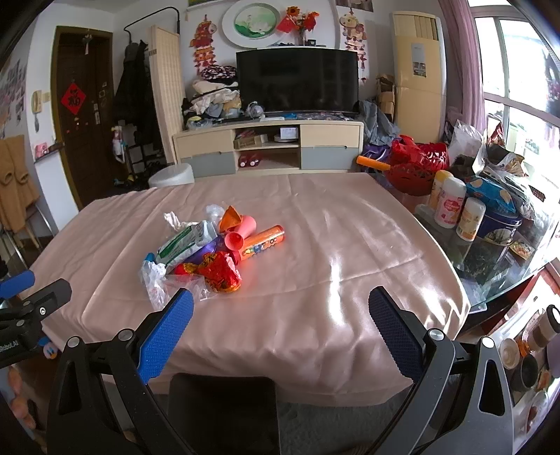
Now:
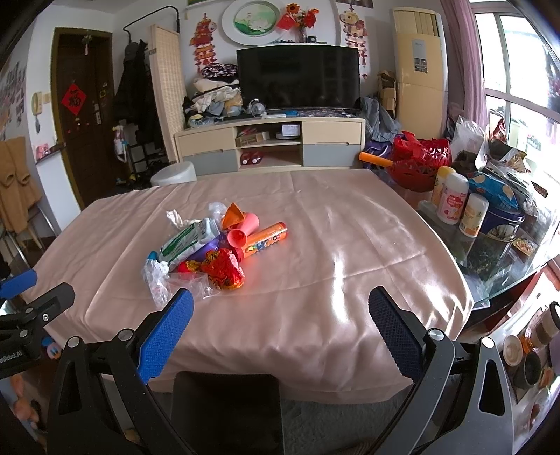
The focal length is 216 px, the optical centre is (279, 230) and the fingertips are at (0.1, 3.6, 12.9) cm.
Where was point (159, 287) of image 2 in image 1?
[156, 289]
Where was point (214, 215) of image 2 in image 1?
[211, 217]
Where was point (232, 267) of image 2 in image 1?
[229, 269]
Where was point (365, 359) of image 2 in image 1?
[361, 362]
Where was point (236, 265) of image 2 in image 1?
[233, 268]
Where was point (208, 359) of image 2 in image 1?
[204, 361]
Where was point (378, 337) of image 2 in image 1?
[375, 339]
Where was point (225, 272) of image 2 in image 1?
[222, 275]
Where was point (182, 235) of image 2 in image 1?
[179, 237]
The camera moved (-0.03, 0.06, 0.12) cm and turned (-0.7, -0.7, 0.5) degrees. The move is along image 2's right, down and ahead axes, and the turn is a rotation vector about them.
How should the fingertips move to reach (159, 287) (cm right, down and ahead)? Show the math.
Match in image 1: (156, 289)
Lens distortion: too large to triangulate
Estimated depth ~ 24.2 cm
Right of the camera ~ -15.5 cm
Down from the camera ~ 7.5 cm
Offset = (right, down, depth) - fingertips = (-15.5, 7.5, 24.2) - (0.1, 3.6, 12.9) = (-15.6, 3.9, 11.3) cm
Between the fingers? no
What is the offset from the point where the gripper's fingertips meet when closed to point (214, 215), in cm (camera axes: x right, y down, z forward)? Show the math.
Match in image 1: (211, 217)
Lens distortion: small
With the camera's turn undone = (211, 217) rotated by (0.7, 0.7, -0.5) degrees = (214, 215)
Disparity in x = 214 - 214 = 0 px, too small to triangulate
Estimated depth ~ 33.7 cm
Right of the camera ~ -10.5 cm
Down from the camera ~ -2.5 cm
Offset = (right, down, depth) - fingertips = (-10.5, -2.5, 33.7) - (0.1, 3.6, 12.9) = (-10.6, -6.1, 20.8) cm
Between the fingers? no
